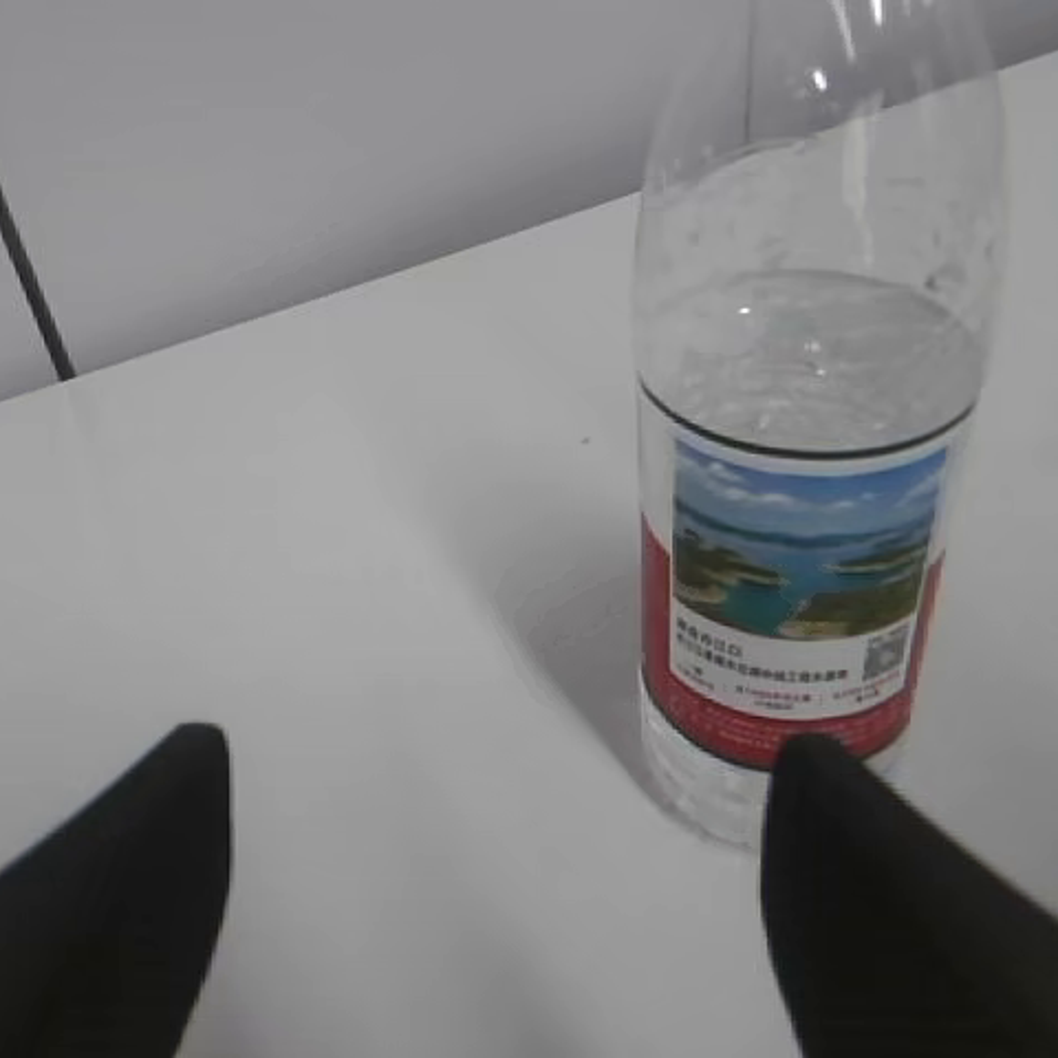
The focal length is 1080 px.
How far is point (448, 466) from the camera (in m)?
0.391
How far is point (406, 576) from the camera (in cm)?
34.8
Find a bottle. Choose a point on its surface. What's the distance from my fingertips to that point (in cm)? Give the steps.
Where the fingertips would meet: at (507, 778), depth ≈ 12.0 cm
Bottle: at (754, 441), depth ≈ 18.6 cm
Forward = object depth − fingertip depth = 18.6 − 12.0 = 6.6 cm
Right of the fingertips ≈ 4.4 cm
Down from the fingertips ≈ -4.0 cm
Straight-line distance = √(forward² + right² + down²) = √(6.6² + 4.4² + (-4.0)²) = 8.9 cm
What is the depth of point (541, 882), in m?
0.256
